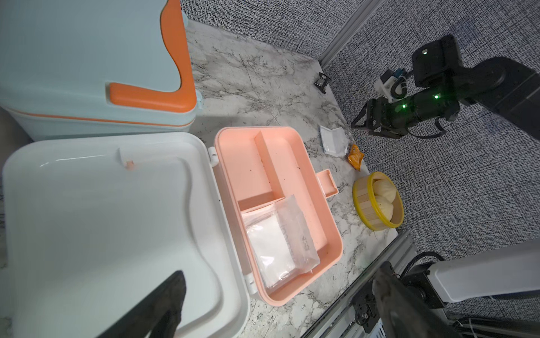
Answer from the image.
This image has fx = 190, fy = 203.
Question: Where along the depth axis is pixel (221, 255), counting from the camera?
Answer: Along the camera's viewing axis, pixel (221, 255) is 20.8 centimetres out.

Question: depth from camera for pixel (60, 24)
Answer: The distance between the lens and pixel (60, 24) is 16.3 centimetres.

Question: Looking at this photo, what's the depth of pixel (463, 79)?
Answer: Relative to the camera, pixel (463, 79) sits at a depth of 29.1 centimetres.

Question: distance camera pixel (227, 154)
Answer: In this image, the depth of pixel (227, 154) is roughly 25.9 centimetres.

